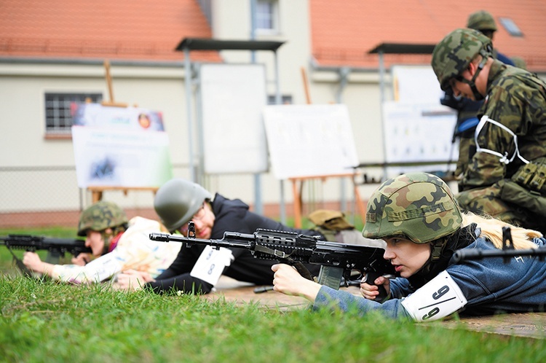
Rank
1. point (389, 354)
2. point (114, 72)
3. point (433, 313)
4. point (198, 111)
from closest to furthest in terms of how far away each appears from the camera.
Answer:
point (389, 354) → point (433, 313) → point (198, 111) → point (114, 72)

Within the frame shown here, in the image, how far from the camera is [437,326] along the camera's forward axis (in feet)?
10.4

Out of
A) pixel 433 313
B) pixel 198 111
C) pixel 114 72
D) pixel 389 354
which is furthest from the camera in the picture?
pixel 114 72

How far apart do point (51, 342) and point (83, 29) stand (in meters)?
19.6

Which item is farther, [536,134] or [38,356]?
[536,134]

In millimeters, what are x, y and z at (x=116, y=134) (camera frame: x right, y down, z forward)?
(-2317, -694, 9930)

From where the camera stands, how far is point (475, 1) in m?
26.0

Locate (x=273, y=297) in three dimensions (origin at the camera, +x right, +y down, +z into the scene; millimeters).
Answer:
(3, 940, 5477)

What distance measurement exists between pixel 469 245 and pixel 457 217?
180 mm

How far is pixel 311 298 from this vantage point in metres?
3.84

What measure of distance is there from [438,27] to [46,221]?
591 inches

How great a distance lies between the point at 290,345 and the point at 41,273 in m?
4.54

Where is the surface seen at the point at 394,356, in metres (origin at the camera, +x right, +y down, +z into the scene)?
(0.47, 0.67, 2.57)

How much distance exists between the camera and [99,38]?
68.5ft

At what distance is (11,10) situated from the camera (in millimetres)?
20656

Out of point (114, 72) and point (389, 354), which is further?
point (114, 72)

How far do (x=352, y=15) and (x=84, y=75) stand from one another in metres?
9.67

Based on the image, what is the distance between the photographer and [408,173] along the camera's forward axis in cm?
403

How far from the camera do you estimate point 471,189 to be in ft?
18.7

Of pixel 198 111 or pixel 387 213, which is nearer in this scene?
pixel 387 213

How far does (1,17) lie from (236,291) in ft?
57.0

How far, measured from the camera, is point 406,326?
3.18 m

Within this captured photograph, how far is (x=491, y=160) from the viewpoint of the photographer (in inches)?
217
